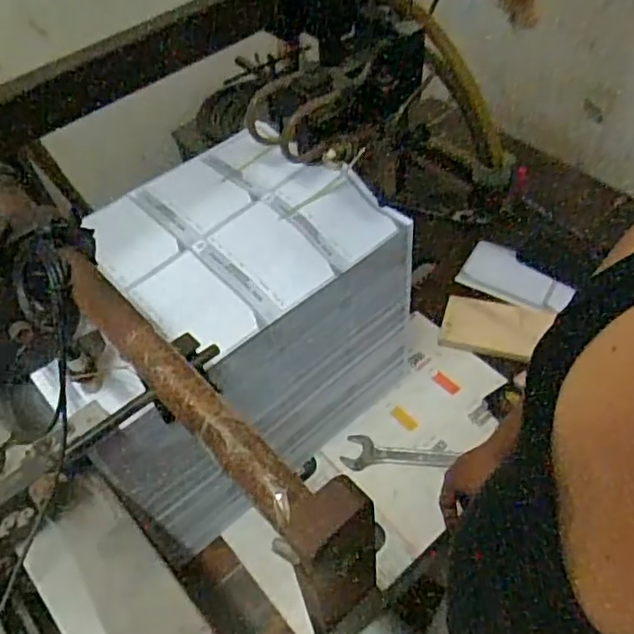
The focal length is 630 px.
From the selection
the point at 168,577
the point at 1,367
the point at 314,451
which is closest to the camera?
the point at 168,577

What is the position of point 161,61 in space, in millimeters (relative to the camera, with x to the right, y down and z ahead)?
(-154, -252, 626)

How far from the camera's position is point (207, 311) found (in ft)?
2.22

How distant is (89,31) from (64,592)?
63.70 inches

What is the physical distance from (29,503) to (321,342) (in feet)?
1.19

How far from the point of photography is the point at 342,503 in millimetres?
357

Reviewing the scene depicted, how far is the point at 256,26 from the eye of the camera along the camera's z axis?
0.68 m

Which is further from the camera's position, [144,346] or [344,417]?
[344,417]

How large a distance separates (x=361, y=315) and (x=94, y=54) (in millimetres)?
410

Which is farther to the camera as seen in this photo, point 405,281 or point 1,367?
point 405,281

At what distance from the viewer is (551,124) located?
138.7 cm

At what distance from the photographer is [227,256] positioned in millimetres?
725

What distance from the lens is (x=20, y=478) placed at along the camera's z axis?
0.52m

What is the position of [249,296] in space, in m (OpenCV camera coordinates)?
(-0.073, -0.022, 0.688)

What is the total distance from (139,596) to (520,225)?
0.89m

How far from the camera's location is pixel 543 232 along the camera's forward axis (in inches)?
44.51

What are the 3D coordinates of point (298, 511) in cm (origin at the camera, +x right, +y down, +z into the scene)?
(-1.0, 11.0, 35.8)

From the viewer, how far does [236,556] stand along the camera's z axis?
0.83 meters

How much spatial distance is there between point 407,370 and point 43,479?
1.953 ft

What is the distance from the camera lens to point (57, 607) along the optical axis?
49.7 cm

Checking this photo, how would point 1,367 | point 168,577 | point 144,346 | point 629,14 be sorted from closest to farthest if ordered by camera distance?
point 144,346
point 168,577
point 1,367
point 629,14

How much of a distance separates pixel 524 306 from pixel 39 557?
2.563 feet

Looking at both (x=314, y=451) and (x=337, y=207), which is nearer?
(x=337, y=207)
